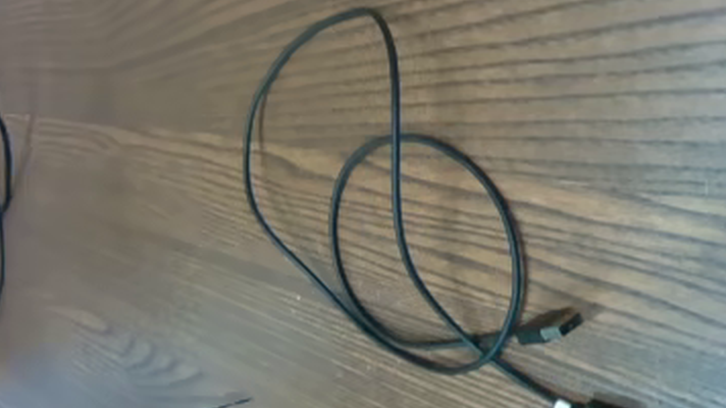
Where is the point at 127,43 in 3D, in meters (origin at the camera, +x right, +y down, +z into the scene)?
(-0.156, -0.108, 0.473)

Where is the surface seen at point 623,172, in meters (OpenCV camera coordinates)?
(0.094, -0.012, 0.230)

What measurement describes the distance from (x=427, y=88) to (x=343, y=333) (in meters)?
0.142

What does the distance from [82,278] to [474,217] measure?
0.422 metres

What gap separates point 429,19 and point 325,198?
11.2 centimetres

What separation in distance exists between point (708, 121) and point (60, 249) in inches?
21.98

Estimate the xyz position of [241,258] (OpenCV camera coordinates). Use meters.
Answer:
(-0.072, 0.033, 0.416)

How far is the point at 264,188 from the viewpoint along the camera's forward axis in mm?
388

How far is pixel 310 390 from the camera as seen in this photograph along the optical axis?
38.6cm

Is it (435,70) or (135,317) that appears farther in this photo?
(135,317)

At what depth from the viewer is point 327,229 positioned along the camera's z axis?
354 millimetres

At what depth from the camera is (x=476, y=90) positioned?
0.272 metres

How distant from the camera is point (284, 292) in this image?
38.9 cm

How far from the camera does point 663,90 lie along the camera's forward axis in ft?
0.707

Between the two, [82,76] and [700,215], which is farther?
[82,76]

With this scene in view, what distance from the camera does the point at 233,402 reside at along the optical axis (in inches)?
17.67

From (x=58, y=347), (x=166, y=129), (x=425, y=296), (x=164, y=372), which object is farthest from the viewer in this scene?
(x=58, y=347)

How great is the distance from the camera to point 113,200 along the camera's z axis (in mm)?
526

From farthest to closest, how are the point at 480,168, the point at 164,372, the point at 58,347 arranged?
the point at 58,347 → the point at 164,372 → the point at 480,168

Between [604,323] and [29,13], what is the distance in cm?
53.4

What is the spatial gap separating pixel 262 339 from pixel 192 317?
77mm

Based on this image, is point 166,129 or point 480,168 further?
point 166,129

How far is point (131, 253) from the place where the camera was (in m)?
0.520
